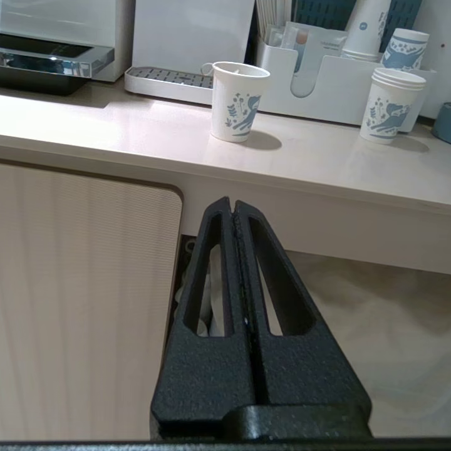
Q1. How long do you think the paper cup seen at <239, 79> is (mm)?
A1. 105

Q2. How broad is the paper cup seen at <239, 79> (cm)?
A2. 6

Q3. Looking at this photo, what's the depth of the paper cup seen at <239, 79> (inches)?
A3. 19

